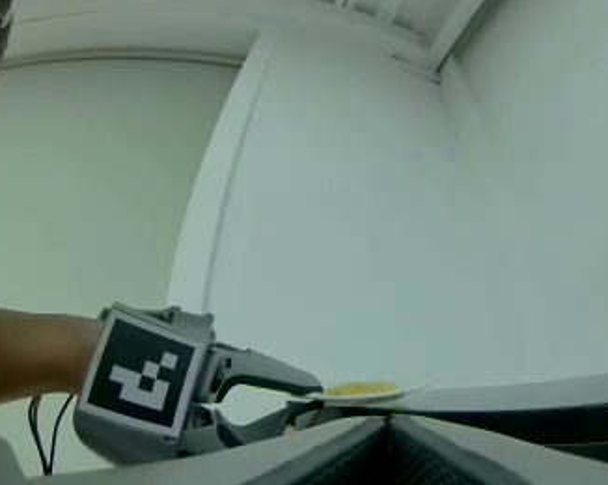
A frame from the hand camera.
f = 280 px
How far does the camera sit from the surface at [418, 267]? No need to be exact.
The surface at [418, 267] appears at a camera distance of 857 millimeters.
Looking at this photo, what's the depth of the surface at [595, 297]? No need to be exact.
The z-distance from the camera to the surface at [595, 297] is 490 millimeters.
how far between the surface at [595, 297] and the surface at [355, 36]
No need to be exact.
Measured in 3D, the distance from the surface at [595, 297] to the surface at [355, 36] is 1654 millimeters.
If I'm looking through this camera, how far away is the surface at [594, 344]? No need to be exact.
Relative to the camera, the surface at [594, 344] sits at a depth of 466 millimeters.
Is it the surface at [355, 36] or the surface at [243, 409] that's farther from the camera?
Of the surface at [355, 36] and the surface at [243, 409], the one with the larger depth is the surface at [355, 36].
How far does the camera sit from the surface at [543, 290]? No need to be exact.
The camera sees the surface at [543, 290] at a depth of 664 millimeters.
